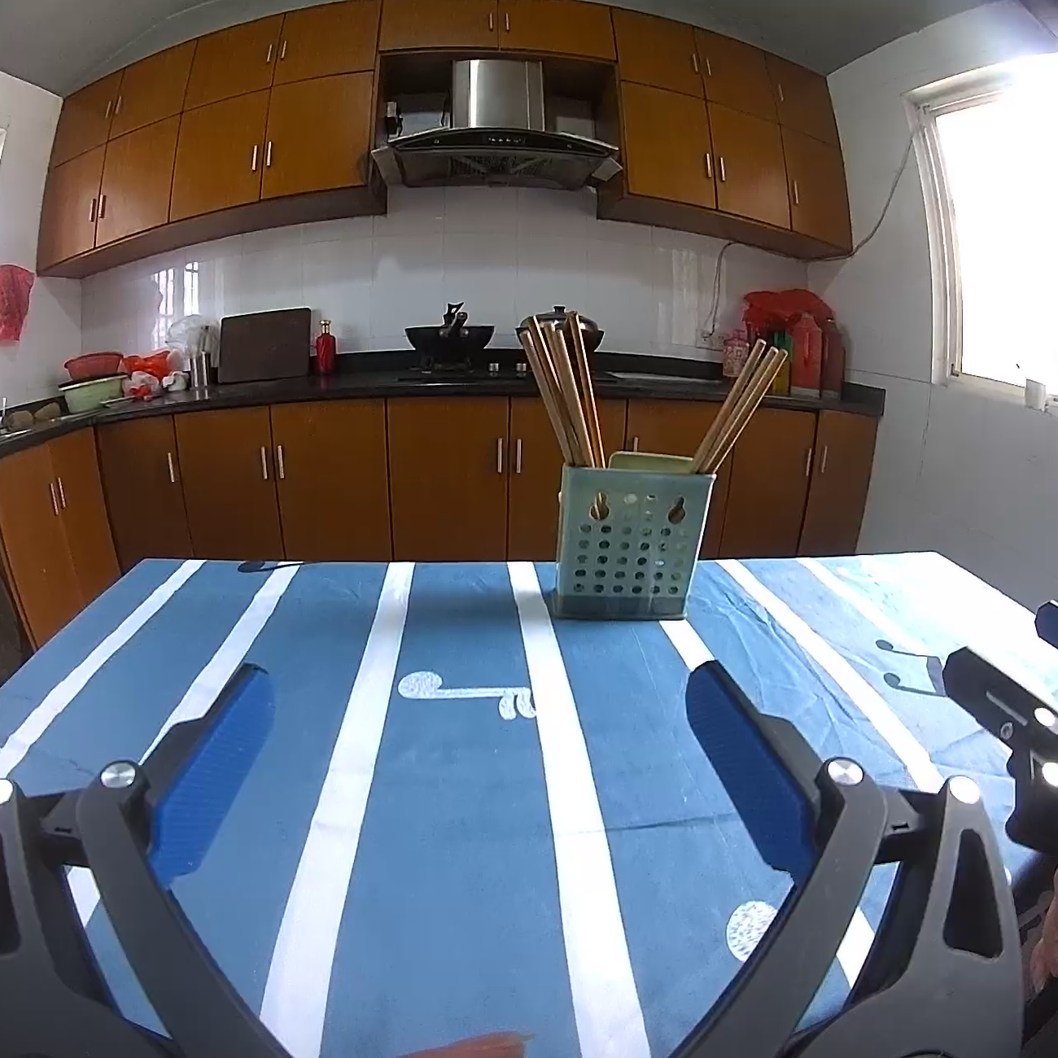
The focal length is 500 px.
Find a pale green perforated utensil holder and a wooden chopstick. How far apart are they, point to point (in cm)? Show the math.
Pale green perforated utensil holder: at (636, 516), depth ≈ 40.2 cm
Wooden chopstick: at (758, 351), depth ≈ 31.7 cm
Offset across the image ≈ 14.6 cm
Depth offset = 40.2 - 31.7 = 8.5 cm
Straight-line distance = √(offset across the image² + depth offset²) = √(14.6² + 8.5²) = 16.9 cm
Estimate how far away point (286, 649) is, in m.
0.382
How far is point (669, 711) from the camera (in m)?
0.318
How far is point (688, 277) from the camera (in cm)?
183.3
